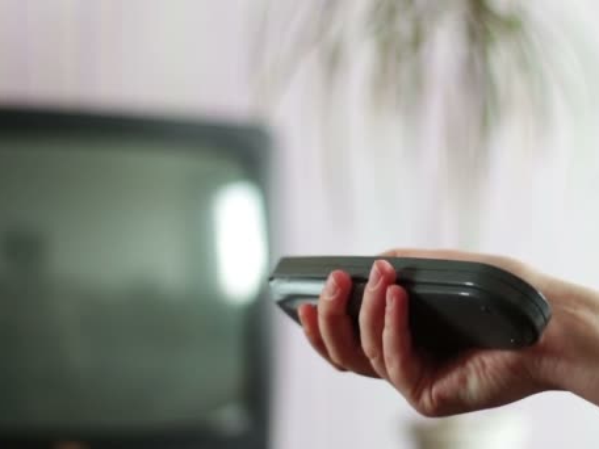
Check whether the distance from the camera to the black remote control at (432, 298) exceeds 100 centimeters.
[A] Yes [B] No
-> B
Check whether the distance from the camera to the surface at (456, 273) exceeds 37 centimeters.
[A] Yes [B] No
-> A
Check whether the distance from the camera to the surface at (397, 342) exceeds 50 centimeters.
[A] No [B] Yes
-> B
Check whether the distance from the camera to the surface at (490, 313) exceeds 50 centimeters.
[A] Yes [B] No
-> A
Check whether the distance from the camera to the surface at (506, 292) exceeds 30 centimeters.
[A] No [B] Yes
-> B
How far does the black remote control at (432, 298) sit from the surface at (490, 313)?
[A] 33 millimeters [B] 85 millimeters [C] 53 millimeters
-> A
